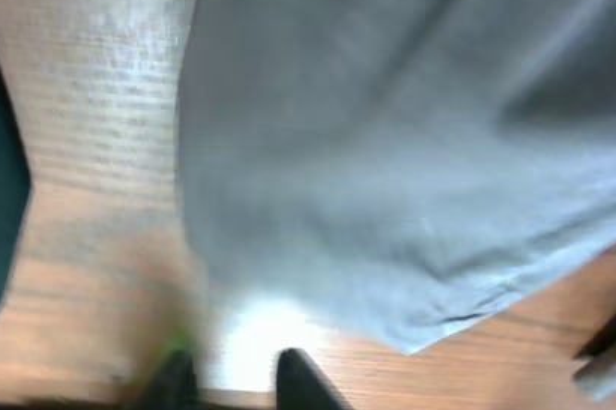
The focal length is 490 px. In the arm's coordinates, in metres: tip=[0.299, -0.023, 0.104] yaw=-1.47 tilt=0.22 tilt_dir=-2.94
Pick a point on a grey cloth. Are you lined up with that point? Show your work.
Grey cloth: pixel (448, 80)
Going straight down, the gripper lands at: (229, 97)
Gap right in the image ~ 0.082 m
Gap up in the image ~ 0.007 m
Image right, in the arm's axes = (cos(yaw), sin(yaw)) = (cos(-1.47), sin(-1.47)) = (0.101, -0.995)
Image up, in the arm's axes = (-sin(yaw), cos(yaw)) = (0.995, 0.101)
Move = gap right * image right + gap up * image up = 0.082 * (0.101, -0.995) + 0.007 * (0.995, 0.101) = (0.015, -0.081) m
New position = tip + move = (0.299, -0.023) + (0.015, -0.081) = (0.314, -0.104) m
Length of the move = sqrt(0.015**2 + (-0.081)**2) = 0.082 m
Lined up (within 0.02 m)? 0.082 >= 0.02, so no
